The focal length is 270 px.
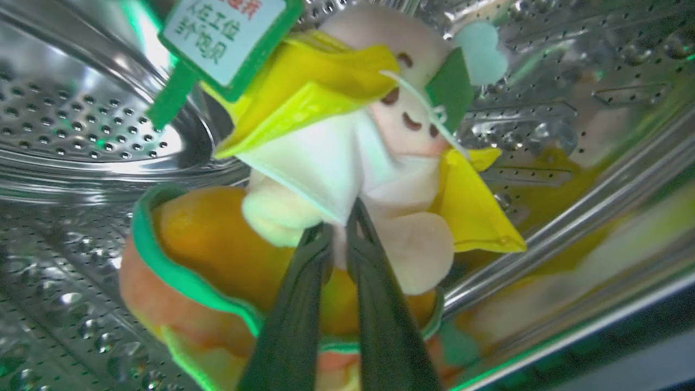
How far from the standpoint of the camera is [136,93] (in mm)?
253

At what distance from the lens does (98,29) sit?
8.01 inches

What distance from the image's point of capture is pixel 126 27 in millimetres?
211

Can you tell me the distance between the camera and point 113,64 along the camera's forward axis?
8.97 inches

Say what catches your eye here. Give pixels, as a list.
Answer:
- small soft plush toy (348, 157)
